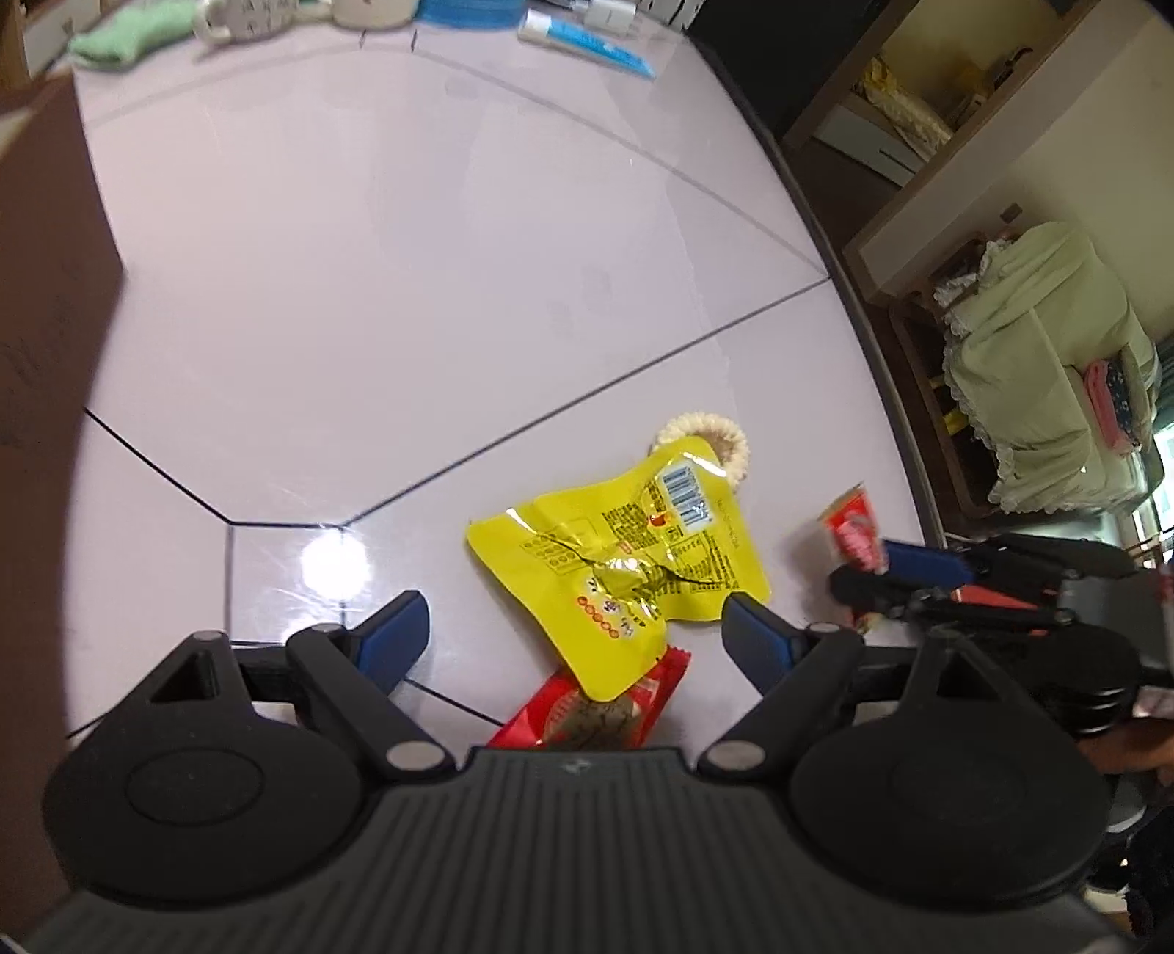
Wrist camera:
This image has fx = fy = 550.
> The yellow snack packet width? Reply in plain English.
That'd be about 7.2 cm.
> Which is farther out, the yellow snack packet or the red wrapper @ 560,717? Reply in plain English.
It's the yellow snack packet.
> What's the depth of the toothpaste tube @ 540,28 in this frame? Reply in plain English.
I'd say 37.7 cm.
